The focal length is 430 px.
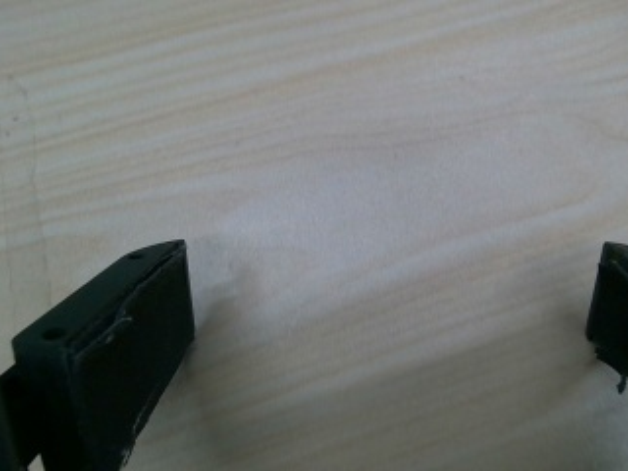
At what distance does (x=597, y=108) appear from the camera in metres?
0.111

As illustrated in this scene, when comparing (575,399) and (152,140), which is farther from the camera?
(152,140)

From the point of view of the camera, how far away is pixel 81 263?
0.376 feet

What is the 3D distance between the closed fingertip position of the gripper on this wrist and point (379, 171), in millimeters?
25

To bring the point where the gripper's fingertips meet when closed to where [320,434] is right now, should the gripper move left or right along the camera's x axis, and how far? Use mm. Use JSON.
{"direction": "left", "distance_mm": 18}

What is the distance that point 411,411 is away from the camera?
9.5 cm

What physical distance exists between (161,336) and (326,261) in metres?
0.043

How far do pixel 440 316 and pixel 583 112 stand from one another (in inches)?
2.77

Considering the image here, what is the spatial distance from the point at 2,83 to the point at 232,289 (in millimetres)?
97

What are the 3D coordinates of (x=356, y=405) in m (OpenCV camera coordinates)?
(0.010, 0.039, 0.097)

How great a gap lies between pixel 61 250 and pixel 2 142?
0.040 metres

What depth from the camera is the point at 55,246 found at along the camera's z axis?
0.117 metres

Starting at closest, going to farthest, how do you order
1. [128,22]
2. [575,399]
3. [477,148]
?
[575,399] → [477,148] → [128,22]

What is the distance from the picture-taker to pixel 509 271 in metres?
0.101

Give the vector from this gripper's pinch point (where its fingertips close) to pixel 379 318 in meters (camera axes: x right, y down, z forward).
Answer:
(-0.004, 0.013, -0.010)

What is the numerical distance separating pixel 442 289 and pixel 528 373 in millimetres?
27

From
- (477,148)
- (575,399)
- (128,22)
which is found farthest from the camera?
(128,22)

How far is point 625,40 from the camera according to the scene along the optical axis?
11.7 centimetres

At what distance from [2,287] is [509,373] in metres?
0.127

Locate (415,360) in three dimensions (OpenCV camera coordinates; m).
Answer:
(0.024, 0.029, 0.098)

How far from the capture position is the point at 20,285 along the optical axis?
0.115 metres

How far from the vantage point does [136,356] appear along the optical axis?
2.89 inches

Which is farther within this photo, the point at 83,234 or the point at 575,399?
the point at 83,234

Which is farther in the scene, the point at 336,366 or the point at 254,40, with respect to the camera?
the point at 254,40

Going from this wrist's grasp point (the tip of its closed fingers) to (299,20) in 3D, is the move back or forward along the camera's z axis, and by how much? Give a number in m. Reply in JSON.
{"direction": "forward", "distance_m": 0.020}

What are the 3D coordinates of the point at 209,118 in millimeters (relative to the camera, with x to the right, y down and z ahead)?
(-29, -33, 124)

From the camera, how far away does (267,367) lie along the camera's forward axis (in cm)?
10.2
